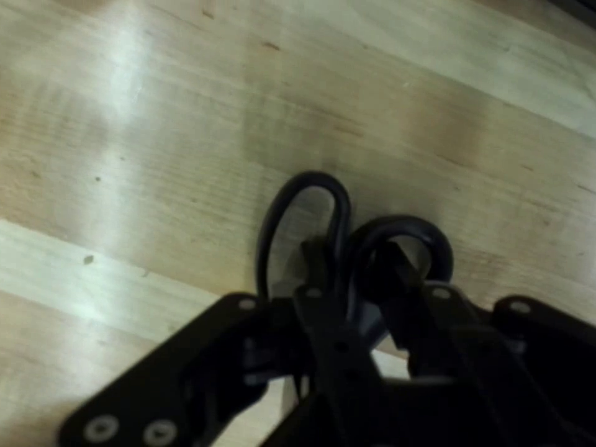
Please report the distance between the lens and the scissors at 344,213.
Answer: 16.6 centimeters
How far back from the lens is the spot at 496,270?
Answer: 18.4 centimeters
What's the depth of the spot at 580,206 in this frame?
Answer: 18.1 centimeters
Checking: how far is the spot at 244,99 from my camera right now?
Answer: 16.5 centimeters
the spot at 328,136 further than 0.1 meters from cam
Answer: Yes
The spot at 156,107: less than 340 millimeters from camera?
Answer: Yes
